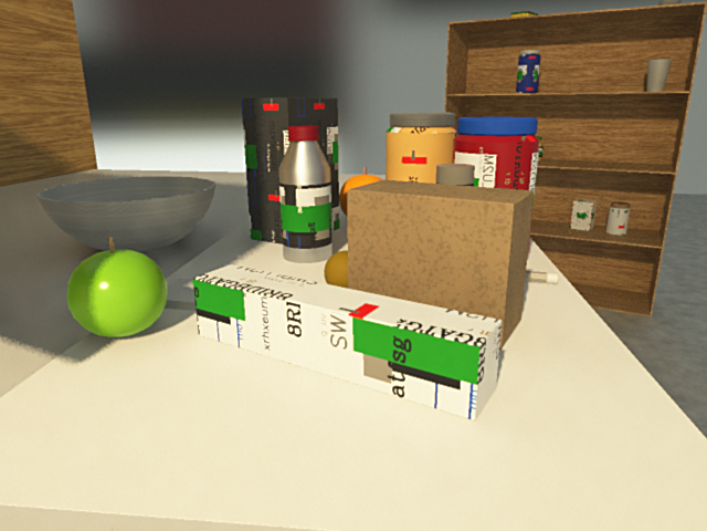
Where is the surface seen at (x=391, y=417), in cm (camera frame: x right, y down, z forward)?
(1.9, 7.7, 26.4)

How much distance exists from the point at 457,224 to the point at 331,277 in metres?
0.128

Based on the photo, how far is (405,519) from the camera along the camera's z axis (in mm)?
200

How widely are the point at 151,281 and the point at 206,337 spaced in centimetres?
5.2

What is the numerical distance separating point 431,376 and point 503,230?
4.10 inches

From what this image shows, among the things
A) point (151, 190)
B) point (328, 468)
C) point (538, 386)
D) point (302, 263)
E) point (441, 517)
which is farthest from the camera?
point (151, 190)

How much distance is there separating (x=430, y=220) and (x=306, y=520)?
0.198 m

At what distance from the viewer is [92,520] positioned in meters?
0.201

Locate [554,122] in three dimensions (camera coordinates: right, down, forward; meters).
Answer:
(0.834, -0.595, 2.157)

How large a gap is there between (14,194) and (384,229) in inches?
33.93

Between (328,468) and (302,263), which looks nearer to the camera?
(328,468)

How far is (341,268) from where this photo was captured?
41.4 cm

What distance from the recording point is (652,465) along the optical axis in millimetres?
228

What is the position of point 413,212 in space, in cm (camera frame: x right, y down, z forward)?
(4.0, -3.4, 34.0)

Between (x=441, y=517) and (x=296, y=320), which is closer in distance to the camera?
(x=441, y=517)

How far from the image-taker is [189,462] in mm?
232

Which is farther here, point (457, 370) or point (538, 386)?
point (538, 386)

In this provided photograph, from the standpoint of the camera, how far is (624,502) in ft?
0.679

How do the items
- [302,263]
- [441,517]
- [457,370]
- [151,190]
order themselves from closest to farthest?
[441,517]
[457,370]
[302,263]
[151,190]

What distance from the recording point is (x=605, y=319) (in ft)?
6.299

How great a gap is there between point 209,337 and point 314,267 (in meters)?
0.171

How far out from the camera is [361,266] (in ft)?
1.219

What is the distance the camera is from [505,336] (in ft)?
1.113
